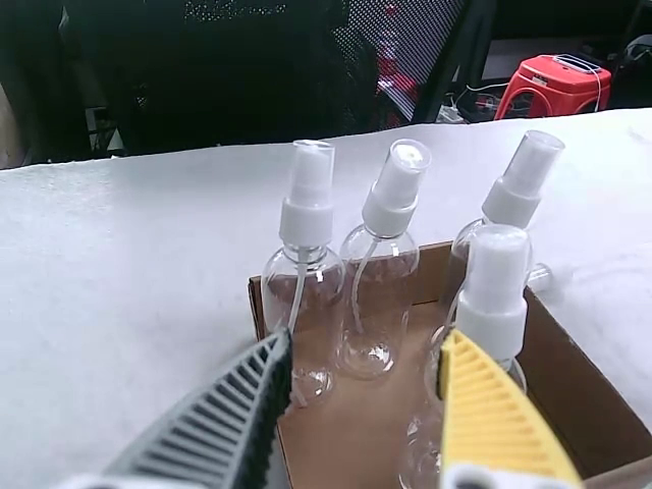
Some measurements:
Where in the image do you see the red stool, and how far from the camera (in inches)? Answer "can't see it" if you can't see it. x=571, y=82, 59.5 inches
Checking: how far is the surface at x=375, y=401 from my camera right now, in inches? about 10.9 inches
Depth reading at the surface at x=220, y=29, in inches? about 19.9 inches
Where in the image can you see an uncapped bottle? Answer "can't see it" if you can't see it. can't see it
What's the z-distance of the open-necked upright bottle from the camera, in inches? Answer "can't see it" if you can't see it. can't see it
